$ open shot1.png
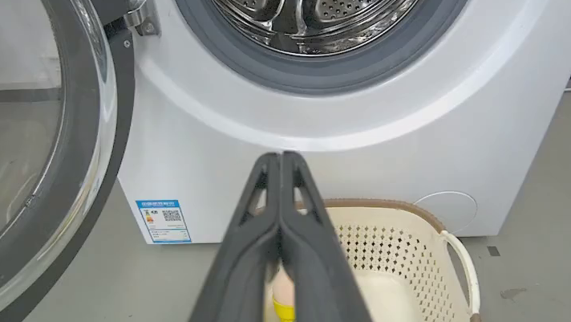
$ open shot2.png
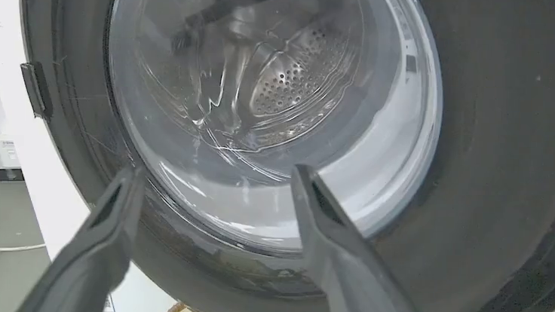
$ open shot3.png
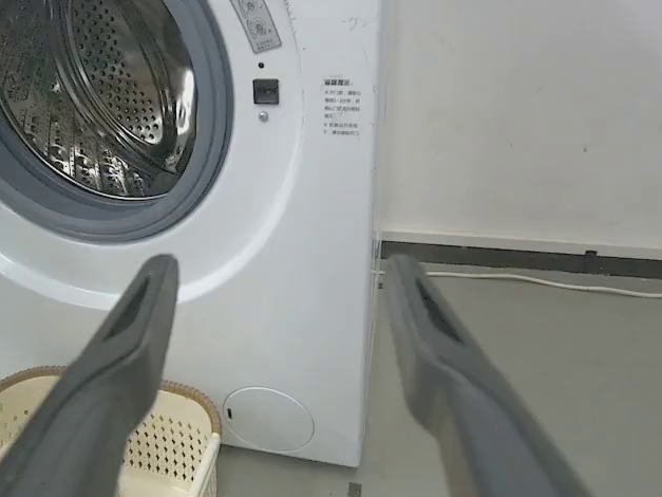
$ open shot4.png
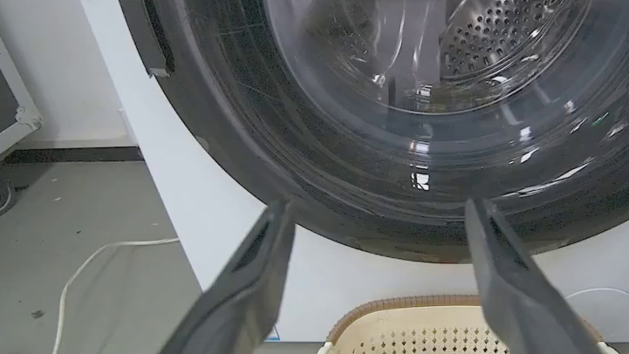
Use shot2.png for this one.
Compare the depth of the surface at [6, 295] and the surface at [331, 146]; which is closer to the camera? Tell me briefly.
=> The surface at [331, 146], it seems.
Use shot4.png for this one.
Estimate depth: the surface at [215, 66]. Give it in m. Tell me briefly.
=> 0.362 m, roughly.
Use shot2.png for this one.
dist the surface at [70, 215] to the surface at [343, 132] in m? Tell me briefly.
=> ~0.381 m
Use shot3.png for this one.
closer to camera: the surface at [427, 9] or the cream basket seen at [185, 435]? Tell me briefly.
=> Going with the cream basket seen at [185, 435].
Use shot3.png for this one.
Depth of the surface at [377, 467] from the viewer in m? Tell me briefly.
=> Estimated at 0.688 m.
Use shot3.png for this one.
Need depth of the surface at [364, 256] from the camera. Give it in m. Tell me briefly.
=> 0.490 m, roughly.
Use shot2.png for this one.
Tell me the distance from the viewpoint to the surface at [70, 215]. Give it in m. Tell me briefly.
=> I'd say 0.473 m.
